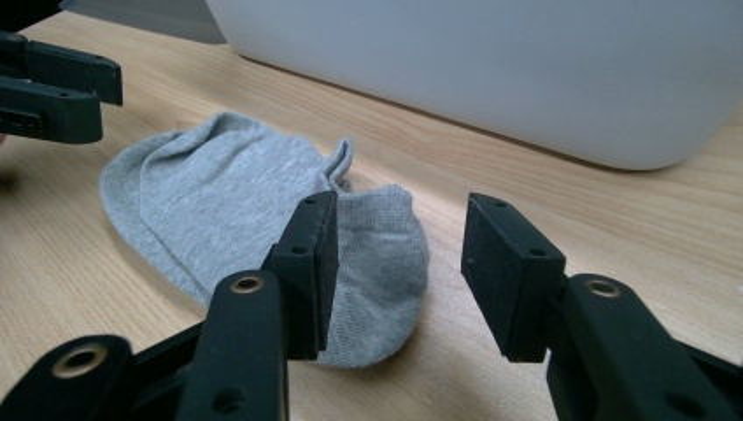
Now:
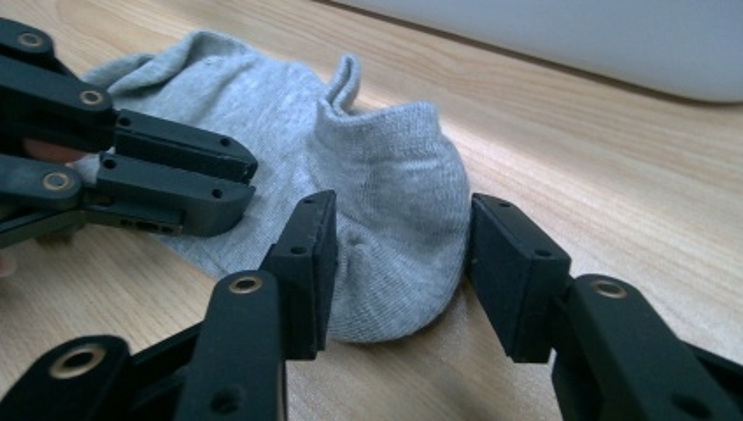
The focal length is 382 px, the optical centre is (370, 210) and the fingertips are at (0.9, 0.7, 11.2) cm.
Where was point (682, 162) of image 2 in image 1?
[602, 219]
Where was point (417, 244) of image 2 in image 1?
[382, 301]
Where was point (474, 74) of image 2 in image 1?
[437, 144]
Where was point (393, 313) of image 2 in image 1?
[352, 345]
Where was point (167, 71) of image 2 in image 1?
[193, 141]
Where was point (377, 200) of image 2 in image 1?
[354, 261]
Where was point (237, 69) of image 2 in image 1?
[249, 140]
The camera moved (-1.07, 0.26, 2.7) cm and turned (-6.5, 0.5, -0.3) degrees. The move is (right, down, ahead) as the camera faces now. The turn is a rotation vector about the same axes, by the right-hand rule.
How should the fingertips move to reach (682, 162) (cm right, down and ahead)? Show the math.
Match in image 1: (602, 219)
Lens distortion: small
Corrected for the turn = (602, 219) rotated by (6.5, -0.5, 0.3) degrees = (598, 177)
Disparity in x = 598 - 682 = -84 px
Pixels from centre = 598 - 370 = 228 px
Depth = (focal length * move right - pixels from centre * move ahead) / disparity = (382 * (-1.07) - 228 * 2.7) / (-84) = (-408.74 - 615.6) / (-84) = -1024.34 / (-84) = 12.2 cm
Right of the camera = (x - centre x) * depth / focal length = (682 - 370) * 12.2 / 382 = 10.0 cm
Down from the camera = (y - centre y) * depth / focal length = (162 - 210) * 12.2 / 382 = -1.5 cm
From the fingertips = (right, down, depth) - fingertips = (10.0, -1.5, 12.2) - (0.9, 0.7, 11.2) = (9.1, -2.2, 1.0) cm
If I closed now, would that point be between the fingertips? no
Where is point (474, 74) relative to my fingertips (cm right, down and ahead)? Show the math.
Match in image 1: (437, 144)
Lens distortion: small
Corrected for the turn = (437, 144) rotated by (6.5, -0.5, 0.3) degrees = (436, 99)
Disparity in x = 436 - 474 = -38 px
Pixels from centre = 436 - 370 = 66 px
Depth = (focal length * move right - pixels from centre * move ahead) / disparity = (382 * (-1.07) - 66 * 2.7) / (-38) = (-408.74 - 178.2) / (-38) = -586.94 / (-38) = 15.4 cm
Right of the camera = (x - centre x) * depth / focal length = (474 - 370) * 15.4 / 382 = 4.2 cm
Down from the camera = (y - centre y) * depth / focal length = (74 - 210) * 15.4 / 382 = -5.5 cm
From the fingertips = (right, down, depth) - fingertips = (4.2, -5.5, 15.4) - (0.9, 0.7, 11.2) = (3.3, -6.2, 4.2) cm
If I closed now, would that point be between the fingertips? no
